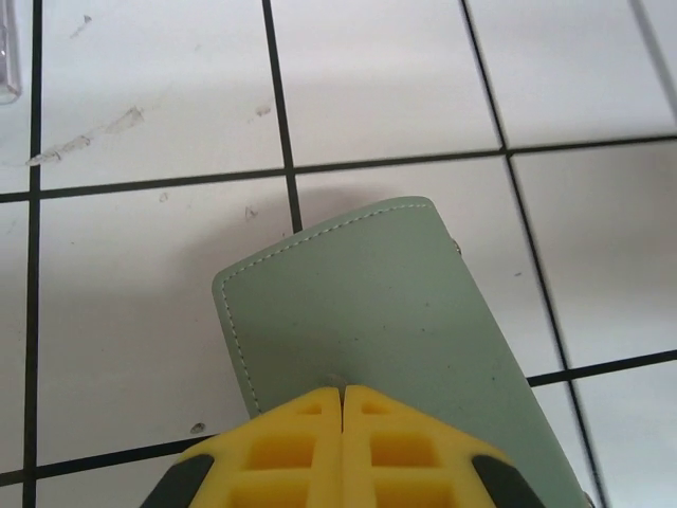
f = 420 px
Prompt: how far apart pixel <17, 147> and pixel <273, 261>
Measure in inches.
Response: 5.0 inches.

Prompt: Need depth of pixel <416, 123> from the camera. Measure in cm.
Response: 18.9 centimeters.

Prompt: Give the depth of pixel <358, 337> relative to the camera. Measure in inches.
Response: 4.4 inches.

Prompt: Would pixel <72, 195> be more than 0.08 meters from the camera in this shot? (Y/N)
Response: Y.

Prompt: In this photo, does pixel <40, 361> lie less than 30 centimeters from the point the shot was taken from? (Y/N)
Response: Y.

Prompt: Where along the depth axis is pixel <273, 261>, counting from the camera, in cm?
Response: 12.0 centimeters.

